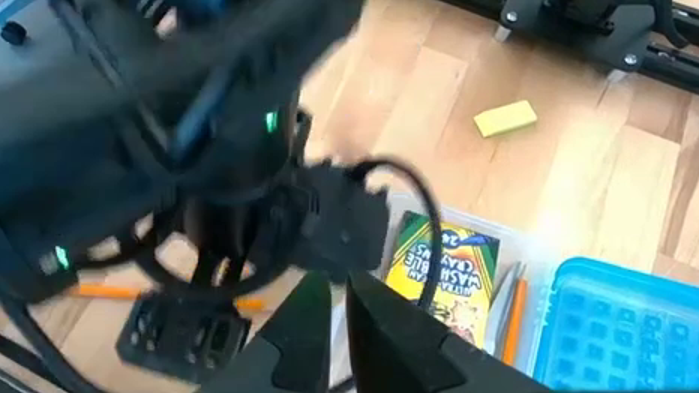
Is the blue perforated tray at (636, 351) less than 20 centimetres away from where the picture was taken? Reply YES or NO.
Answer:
NO.
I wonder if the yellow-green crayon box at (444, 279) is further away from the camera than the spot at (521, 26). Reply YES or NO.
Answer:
NO.
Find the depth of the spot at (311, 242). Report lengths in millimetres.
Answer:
235 millimetres.
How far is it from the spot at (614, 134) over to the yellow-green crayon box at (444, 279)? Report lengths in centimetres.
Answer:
22.8 centimetres.
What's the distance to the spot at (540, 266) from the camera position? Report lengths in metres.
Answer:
0.390 metres.
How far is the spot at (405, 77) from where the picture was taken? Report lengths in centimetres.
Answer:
45.5 centimetres.
